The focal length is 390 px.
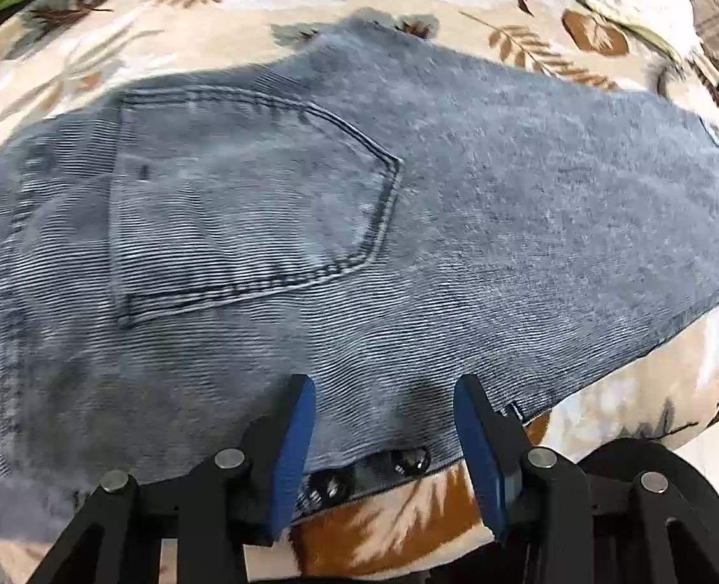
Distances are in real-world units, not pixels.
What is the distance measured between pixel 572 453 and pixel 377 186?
0.160m

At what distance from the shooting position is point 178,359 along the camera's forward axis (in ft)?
0.375

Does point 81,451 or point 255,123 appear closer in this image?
point 81,451

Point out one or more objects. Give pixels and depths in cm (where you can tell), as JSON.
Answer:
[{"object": "pants", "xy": [445, 202], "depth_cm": 17.4}, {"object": "bed", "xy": [64, 18]}]

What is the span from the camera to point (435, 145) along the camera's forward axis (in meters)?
0.187

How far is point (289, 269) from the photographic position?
0.139m

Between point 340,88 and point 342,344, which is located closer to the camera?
point 342,344

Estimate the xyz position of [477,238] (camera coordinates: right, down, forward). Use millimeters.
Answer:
(53, -24, 169)

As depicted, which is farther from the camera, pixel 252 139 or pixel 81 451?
pixel 252 139

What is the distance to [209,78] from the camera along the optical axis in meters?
0.157

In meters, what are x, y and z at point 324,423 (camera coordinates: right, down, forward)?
(-0.012, 0.044, 0.124)

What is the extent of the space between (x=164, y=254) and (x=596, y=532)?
145mm

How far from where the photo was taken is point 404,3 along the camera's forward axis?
30.2 centimetres

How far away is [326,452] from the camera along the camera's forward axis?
12.3 centimetres

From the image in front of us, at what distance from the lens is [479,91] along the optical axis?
209 millimetres

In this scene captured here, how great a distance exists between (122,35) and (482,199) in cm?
33.7

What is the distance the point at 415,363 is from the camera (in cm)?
13.8

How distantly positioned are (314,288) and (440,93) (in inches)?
5.85
